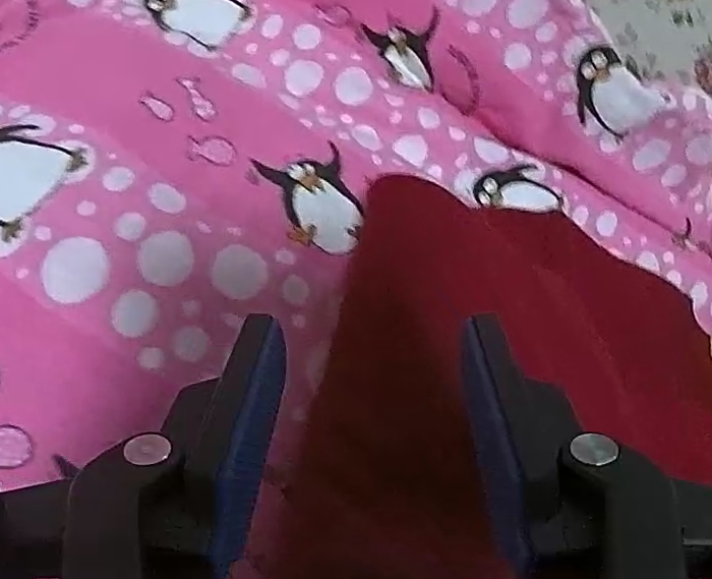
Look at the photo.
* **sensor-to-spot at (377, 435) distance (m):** 0.18
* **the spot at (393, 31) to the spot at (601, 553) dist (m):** 0.30
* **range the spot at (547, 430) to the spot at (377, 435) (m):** 0.09
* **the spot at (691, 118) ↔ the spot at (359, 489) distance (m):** 0.26
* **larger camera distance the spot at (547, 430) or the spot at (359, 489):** spot at (359, 489)
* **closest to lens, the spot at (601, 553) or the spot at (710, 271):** spot at (601, 553)
